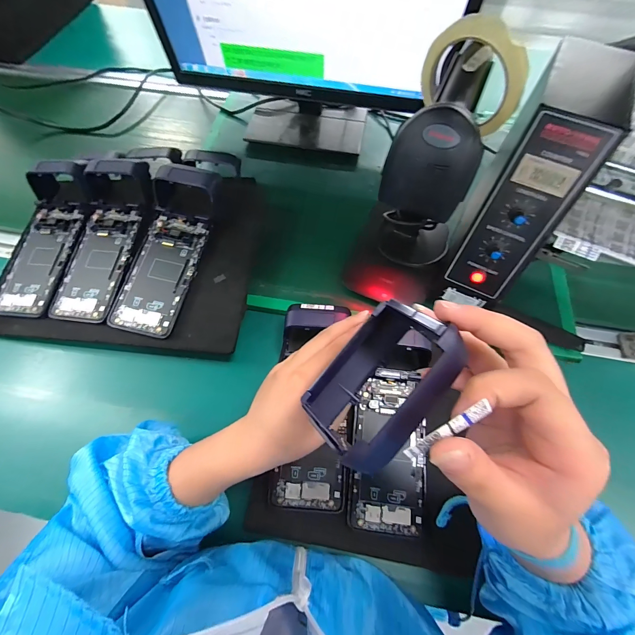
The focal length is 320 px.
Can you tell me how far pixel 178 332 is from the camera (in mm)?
384

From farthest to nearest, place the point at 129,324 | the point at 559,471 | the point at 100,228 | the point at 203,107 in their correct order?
the point at 203,107 > the point at 100,228 > the point at 129,324 > the point at 559,471

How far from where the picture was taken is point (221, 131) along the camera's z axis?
1.922ft

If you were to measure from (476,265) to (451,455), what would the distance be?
29.3 cm

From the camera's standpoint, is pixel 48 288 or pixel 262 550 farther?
pixel 48 288

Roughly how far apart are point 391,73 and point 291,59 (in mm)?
151

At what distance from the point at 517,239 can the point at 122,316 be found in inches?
17.75

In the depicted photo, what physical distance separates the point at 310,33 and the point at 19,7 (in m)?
0.73

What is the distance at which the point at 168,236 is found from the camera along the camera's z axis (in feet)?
1.35

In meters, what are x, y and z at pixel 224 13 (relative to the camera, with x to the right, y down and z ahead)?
(-0.129, -0.422, 0.442)

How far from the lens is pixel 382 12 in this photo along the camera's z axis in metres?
0.40

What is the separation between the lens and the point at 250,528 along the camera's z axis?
1.116 ft

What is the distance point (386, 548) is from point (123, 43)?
1.36m

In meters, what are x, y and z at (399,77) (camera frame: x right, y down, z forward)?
(0.117, -0.343, 0.455)

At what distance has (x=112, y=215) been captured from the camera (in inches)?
17.00

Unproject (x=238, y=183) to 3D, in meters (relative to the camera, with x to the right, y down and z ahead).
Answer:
(-0.120, -0.204, 0.484)

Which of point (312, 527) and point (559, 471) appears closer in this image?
point (559, 471)

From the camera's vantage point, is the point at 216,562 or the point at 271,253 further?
the point at 271,253

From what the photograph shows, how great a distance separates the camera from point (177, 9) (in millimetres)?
445

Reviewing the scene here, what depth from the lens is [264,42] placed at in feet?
1.54

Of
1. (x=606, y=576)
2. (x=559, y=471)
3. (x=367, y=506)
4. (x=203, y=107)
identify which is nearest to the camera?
(x=559, y=471)

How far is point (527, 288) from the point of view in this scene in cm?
48.2

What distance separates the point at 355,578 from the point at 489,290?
0.31 meters
